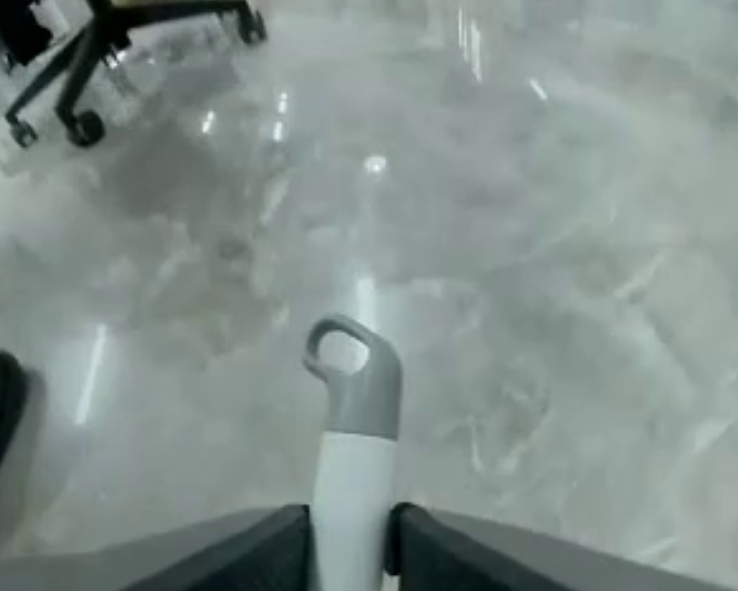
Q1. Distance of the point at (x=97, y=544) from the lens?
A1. 0.232 m

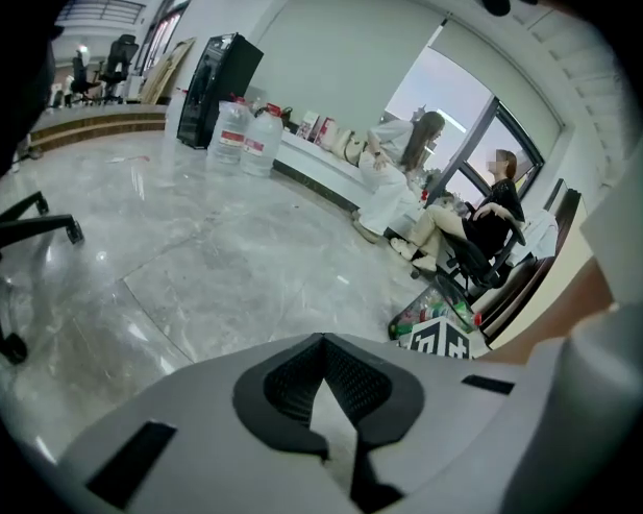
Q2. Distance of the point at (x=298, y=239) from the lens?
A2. 0.779 m

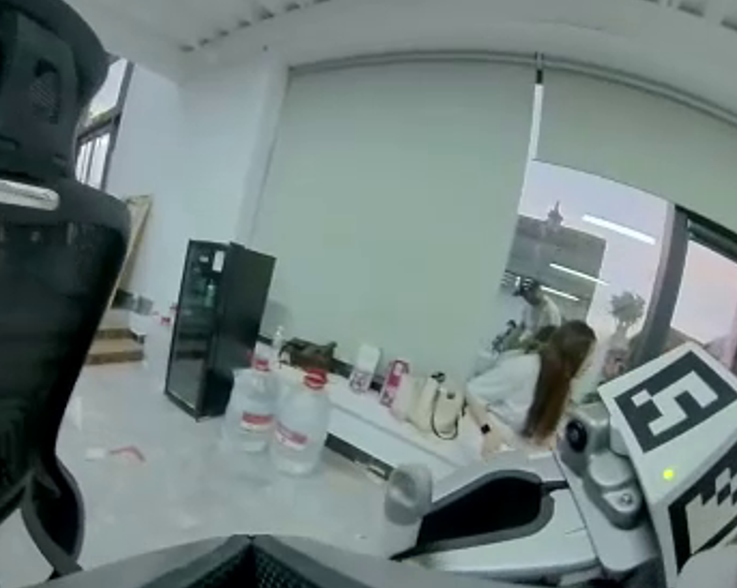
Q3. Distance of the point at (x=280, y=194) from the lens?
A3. 2.535 m

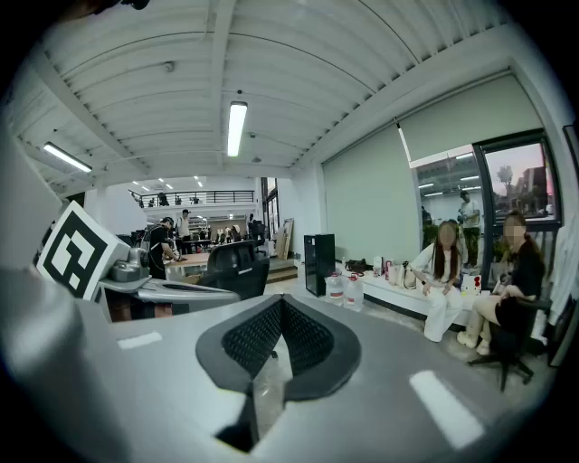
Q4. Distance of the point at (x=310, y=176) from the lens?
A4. 3.172 m

